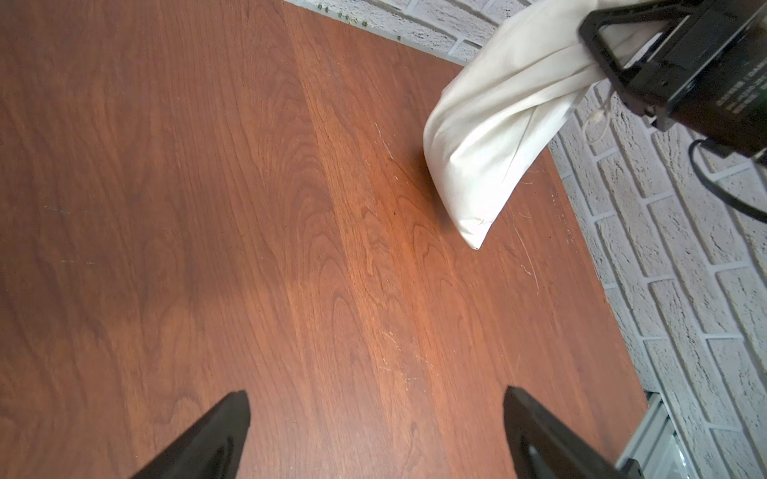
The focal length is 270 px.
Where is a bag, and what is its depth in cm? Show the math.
Location: (501, 110)
Endpoints: (470, 61), (559, 128)
Apparent size = sqrt((559 - 470)^2 + (128 - 61)^2) = 111 px
True size ≈ 11.2 cm
Distance from the camera = focal length * true size / apparent size = 270 * 11.2 / 111 = 27.2 cm
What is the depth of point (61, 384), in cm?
16.5
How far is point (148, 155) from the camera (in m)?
0.222
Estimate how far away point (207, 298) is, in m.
0.215
